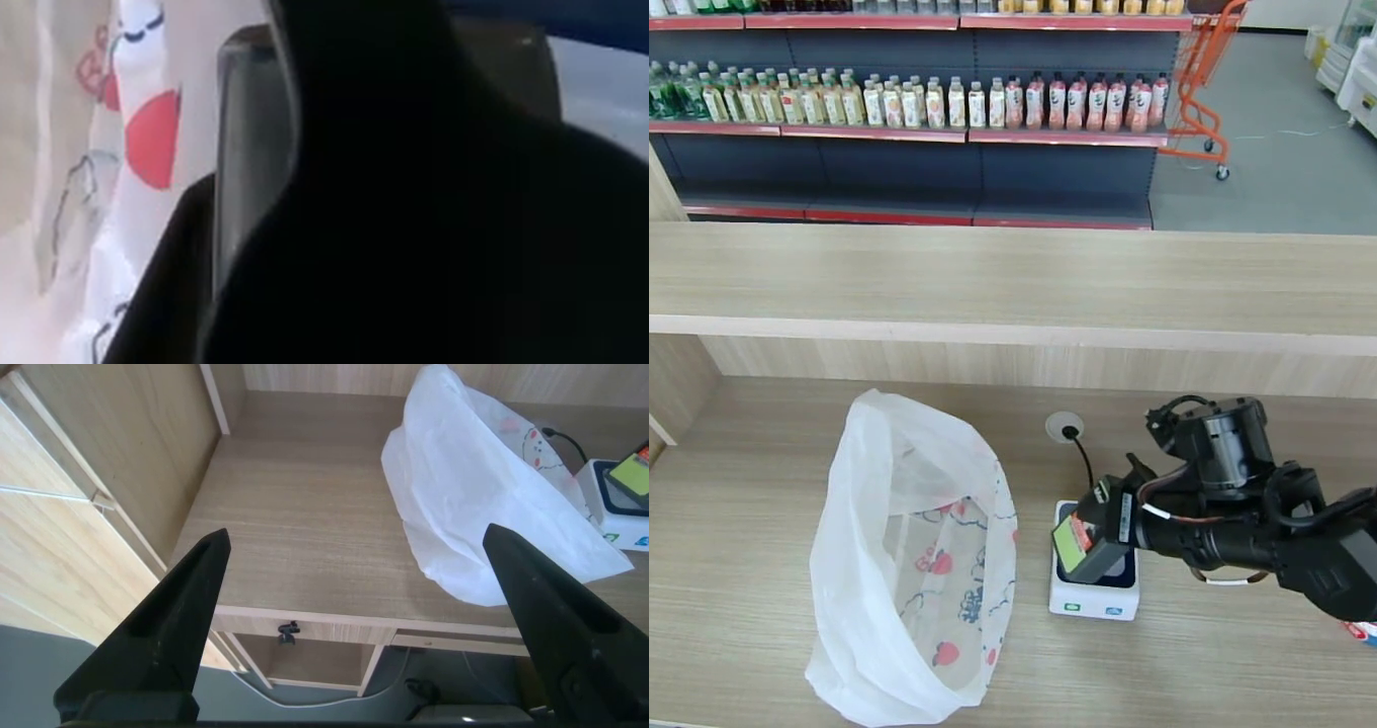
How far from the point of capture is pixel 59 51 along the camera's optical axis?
1.056 feet

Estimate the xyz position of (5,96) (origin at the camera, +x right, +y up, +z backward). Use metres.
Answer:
(-0.145, 0.039, -0.330)

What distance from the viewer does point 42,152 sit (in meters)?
0.32

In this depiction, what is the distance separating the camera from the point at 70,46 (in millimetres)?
319

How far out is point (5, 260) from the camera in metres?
0.32

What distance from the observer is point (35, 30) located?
325 mm

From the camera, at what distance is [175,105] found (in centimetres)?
18.1

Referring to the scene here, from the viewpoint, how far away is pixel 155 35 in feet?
0.59

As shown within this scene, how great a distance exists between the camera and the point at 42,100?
1.066ft

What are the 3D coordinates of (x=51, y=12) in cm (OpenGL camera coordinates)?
(-12.0, 7.4, -32.3)

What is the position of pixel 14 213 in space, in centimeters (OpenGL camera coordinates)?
(-14.0, -1.4, -32.5)

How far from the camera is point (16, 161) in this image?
327 mm
